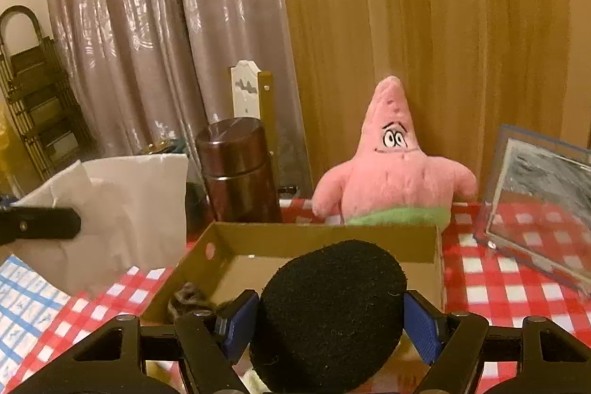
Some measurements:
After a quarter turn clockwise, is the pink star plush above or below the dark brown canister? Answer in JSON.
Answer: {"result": "below"}
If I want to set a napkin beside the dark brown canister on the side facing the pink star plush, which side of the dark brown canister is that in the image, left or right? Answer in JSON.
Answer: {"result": "right"}
